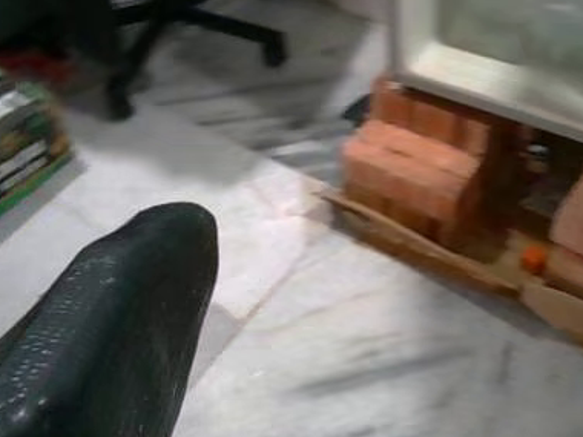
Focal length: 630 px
the spot at pixel (307, 170) vs the bricks at (415, 166), which is further away The spot at pixel (307, 170), I'd say.
How far does the spot at pixel (436, 239) lie from the point of view of this shot? The depth is 97.4 cm.
How far into the scene is the spot at pixel (451, 80), counting from the camera? About 88.7 cm.
